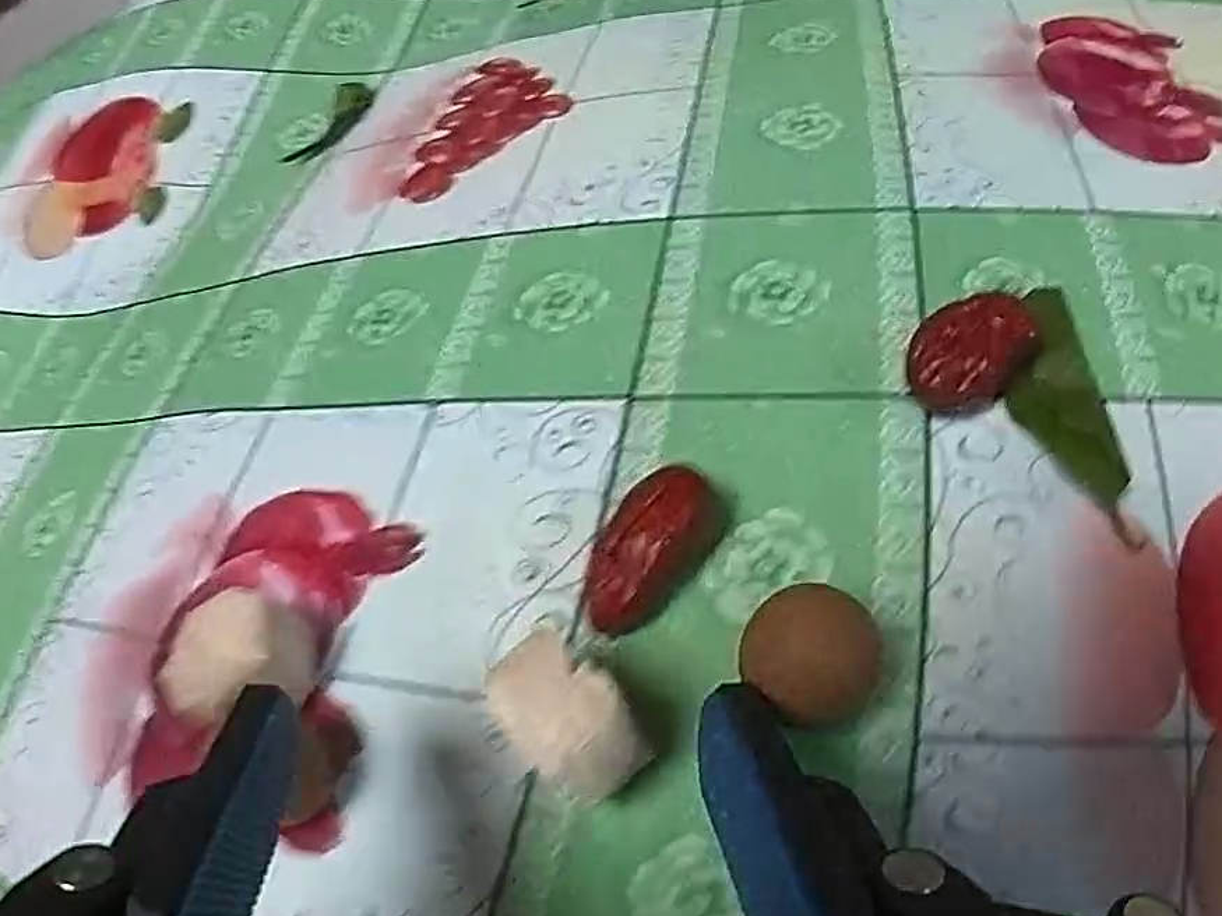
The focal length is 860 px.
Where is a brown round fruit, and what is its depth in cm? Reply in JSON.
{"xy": [809, 656], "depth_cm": 11.3}
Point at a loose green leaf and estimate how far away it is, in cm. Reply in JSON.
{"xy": [1070, 405], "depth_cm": 13.1}
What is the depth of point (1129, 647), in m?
0.11
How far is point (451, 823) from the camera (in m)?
0.14
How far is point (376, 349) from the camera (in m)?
0.21
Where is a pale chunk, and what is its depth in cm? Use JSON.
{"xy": [567, 715], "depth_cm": 11.4}
